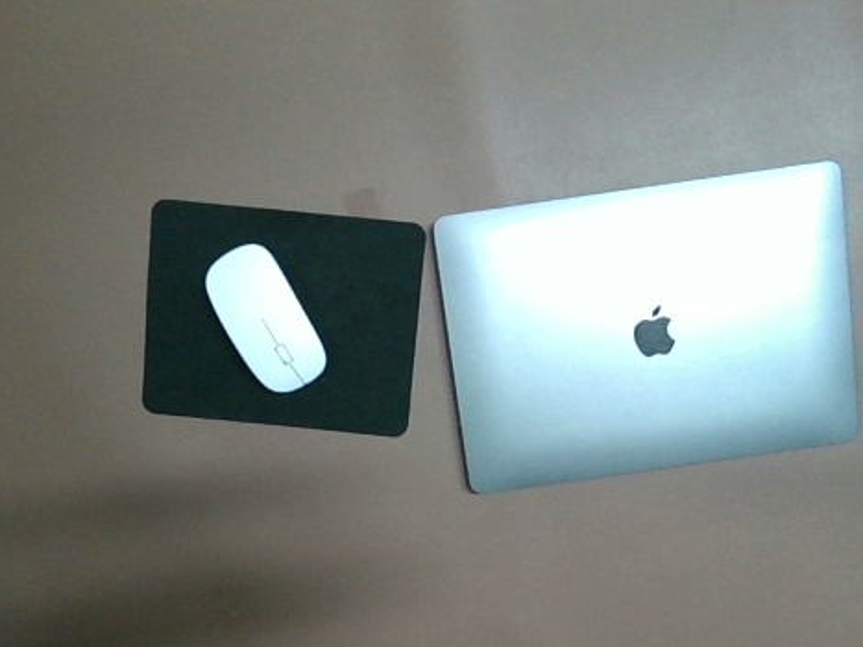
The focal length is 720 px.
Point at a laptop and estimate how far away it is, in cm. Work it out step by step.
Position in the image: (645, 328)
Edges: (452, 356), (849, 300)
Size in the image = sqrt((849 - 452)**2 + (356 - 300)**2) = 401 px
Physical size ~ 30.2 cm
Distance from the camera = focal length * physical size / size in the image = 720 * 30.2 / 401 = 54.2 cm
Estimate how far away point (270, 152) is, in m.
0.53
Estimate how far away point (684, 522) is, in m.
0.56
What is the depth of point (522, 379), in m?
0.54
